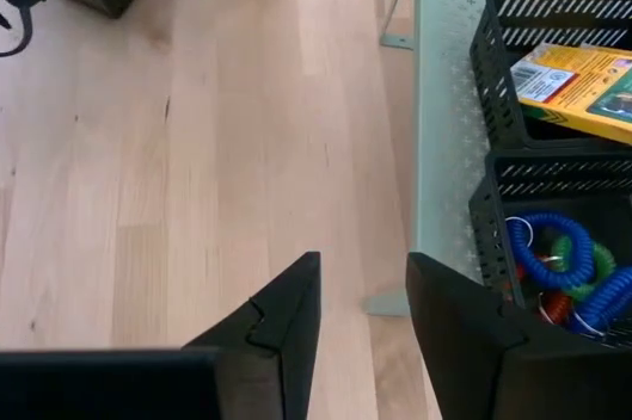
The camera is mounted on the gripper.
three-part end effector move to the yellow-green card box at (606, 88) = Right 15.6 cm / up 3.9 cm / forward 14.9 cm
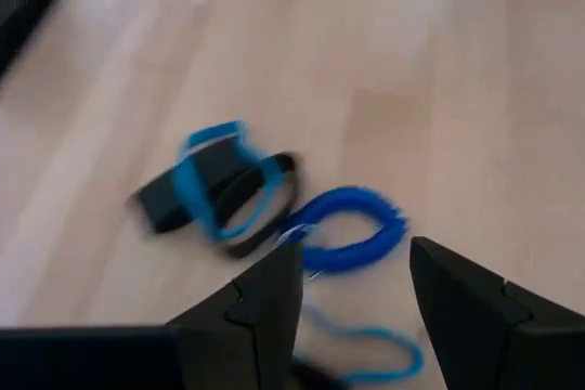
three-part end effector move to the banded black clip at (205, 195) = Left 6.3 cm / up 0.2 cm / forward 4.5 cm
